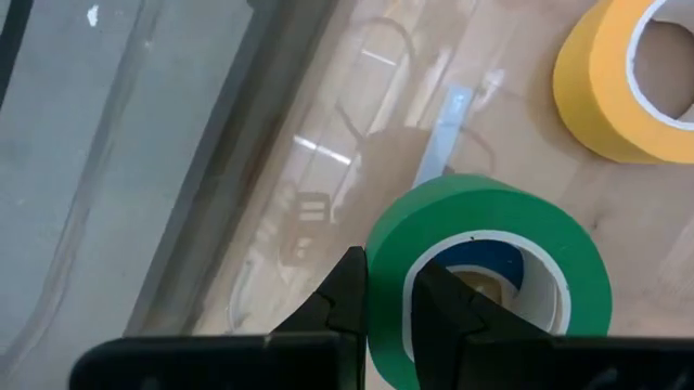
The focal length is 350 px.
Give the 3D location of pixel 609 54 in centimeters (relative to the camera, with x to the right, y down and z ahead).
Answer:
(7.3, -4.0, 9.7)

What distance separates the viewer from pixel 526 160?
5.07 inches

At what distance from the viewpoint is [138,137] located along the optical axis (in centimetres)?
14.6

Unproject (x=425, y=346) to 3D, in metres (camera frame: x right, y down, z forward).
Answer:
(0.016, 0.032, 0.075)

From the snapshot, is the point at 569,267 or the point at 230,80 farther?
the point at 230,80

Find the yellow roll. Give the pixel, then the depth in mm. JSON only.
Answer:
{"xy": [622, 80], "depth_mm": 97}

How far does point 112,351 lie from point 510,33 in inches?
5.64

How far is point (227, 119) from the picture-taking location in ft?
0.455

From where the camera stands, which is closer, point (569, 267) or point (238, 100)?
point (569, 267)

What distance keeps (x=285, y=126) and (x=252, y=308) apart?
0.253 ft

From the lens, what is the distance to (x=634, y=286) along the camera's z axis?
128 millimetres

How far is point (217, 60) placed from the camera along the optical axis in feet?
0.450

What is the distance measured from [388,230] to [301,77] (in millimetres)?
77

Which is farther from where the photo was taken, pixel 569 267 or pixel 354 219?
pixel 354 219

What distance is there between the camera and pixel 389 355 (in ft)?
0.303

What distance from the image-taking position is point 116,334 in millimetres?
157

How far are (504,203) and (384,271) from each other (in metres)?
0.034

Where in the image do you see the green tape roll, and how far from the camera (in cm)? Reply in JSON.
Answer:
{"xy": [489, 270], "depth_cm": 11.1}

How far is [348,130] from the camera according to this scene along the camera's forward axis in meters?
0.136
